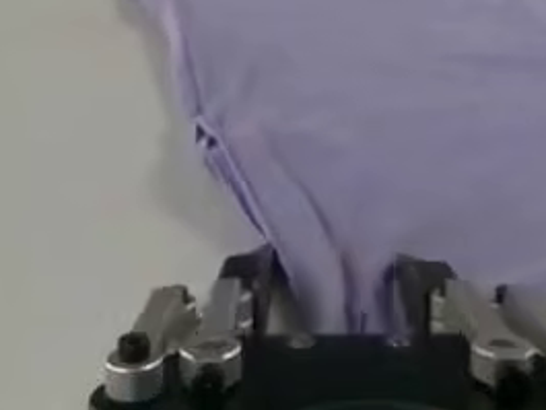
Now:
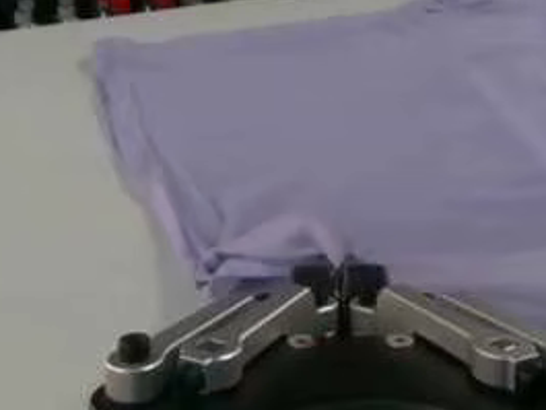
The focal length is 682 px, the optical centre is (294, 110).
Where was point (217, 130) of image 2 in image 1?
[235, 12]
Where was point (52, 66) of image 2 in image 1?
out of view
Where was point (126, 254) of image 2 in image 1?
[132, 121]
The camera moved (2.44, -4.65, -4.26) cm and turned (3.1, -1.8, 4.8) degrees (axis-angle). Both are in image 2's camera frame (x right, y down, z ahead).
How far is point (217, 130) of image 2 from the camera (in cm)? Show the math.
Same point in image 1: (235, 12)
Lens distortion: small
Without the rotation = (235, 12) rotated by (-3.1, 1.8, -4.8) degrees = (250, 54)
Parallax in y = 54 - 130 = -76 px
Pixels from centre = 54 - 110 = -56 px
Depth = (focal length · move down - pixels from centre · move ahead) / parallax = (682 · (-4.65) - (-56) · (-4.26)) / (-76) = (-3171.3 - 238.56) / (-76) = -3409.86 / (-76) = 44.9 cm
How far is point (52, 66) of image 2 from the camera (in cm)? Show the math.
Same point in image 1: out of view, so can't triangulate
Depth by eye ≈ 52.3 cm
